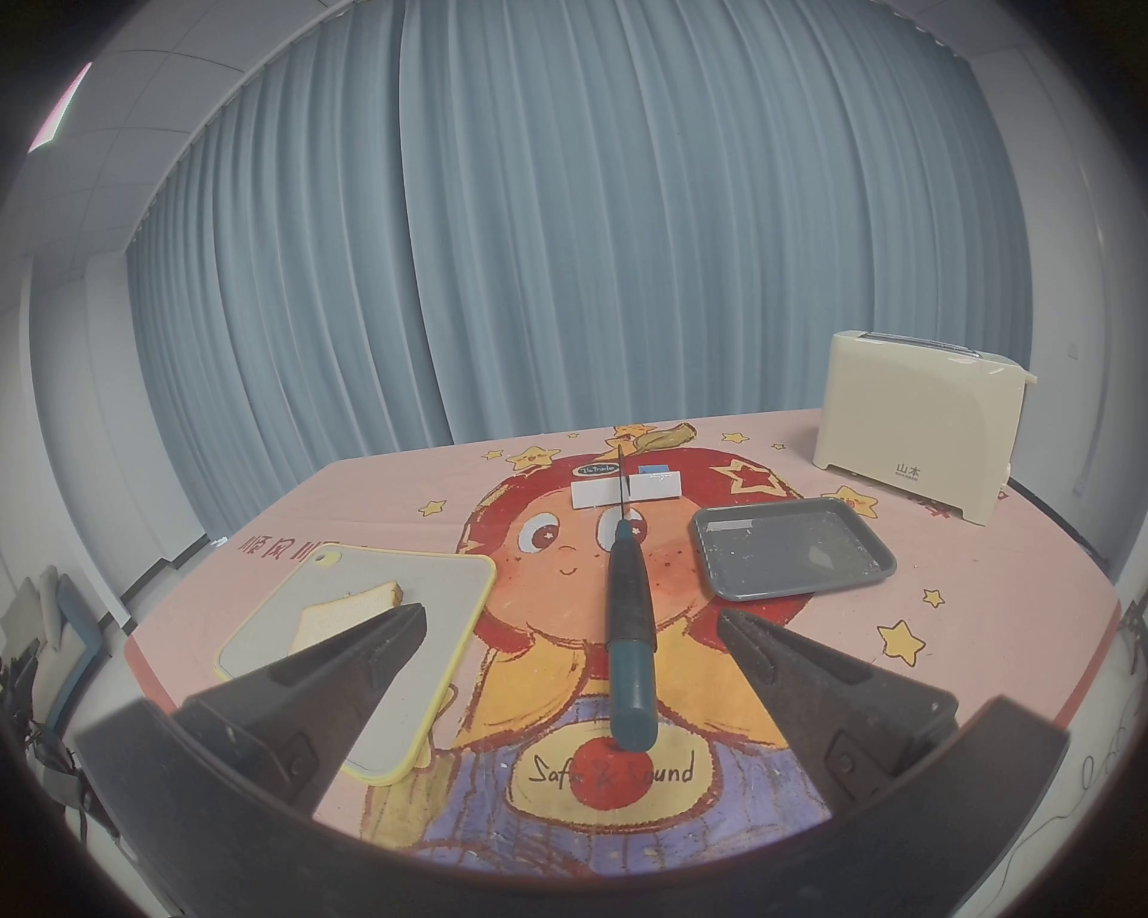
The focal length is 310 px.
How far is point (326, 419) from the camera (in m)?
1.159
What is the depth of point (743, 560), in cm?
21.9
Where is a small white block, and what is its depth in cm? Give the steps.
Pixel: (591, 491)
Edges: (571, 495), (619, 489)
Span in pixels = sqrt((619 - 571)**2 + (495 - 489)**2) = 48 px
Actual span ~ 5.0 cm
Distance from the camera = focal length * actual span / span in pixels = 310 * 5.0 / 48 = 32.3 cm
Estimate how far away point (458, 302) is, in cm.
93.5
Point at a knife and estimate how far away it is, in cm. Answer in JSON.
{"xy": [629, 609], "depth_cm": 13.9}
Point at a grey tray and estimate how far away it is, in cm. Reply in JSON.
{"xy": [790, 548], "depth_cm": 21.5}
